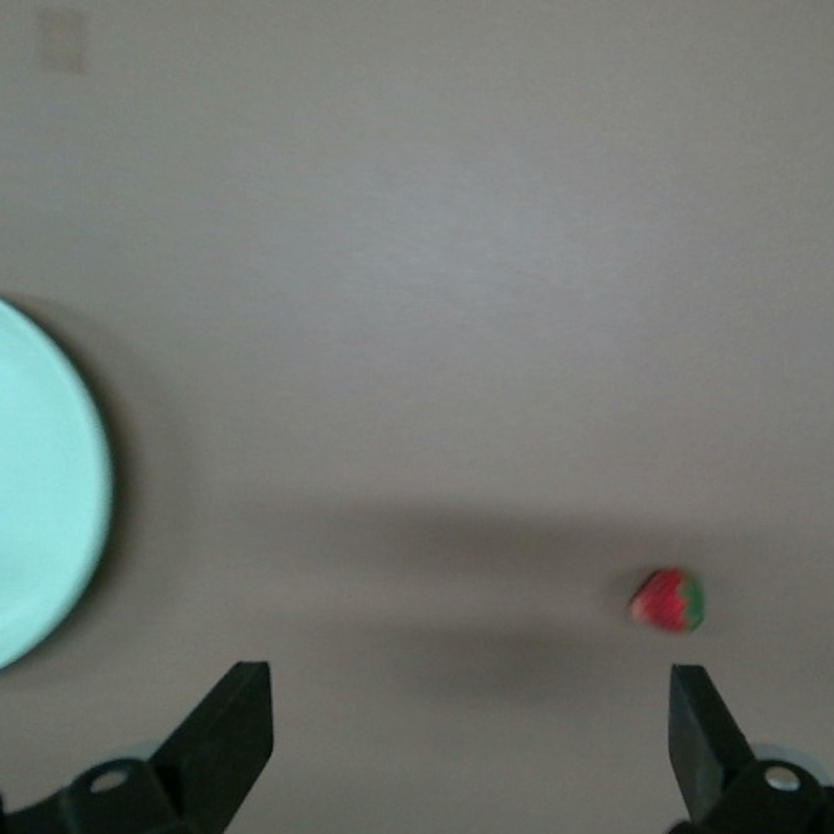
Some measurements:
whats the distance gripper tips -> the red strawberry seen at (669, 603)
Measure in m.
About 0.173m.

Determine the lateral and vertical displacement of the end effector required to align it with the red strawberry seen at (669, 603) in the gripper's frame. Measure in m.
Right by 0.083m, down by 0.035m.

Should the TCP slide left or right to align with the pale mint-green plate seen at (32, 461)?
Left.

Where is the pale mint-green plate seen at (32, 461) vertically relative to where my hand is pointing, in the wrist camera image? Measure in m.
Up by 0.030m.

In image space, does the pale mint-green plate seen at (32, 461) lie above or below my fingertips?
Above.

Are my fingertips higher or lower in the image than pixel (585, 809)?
Higher.

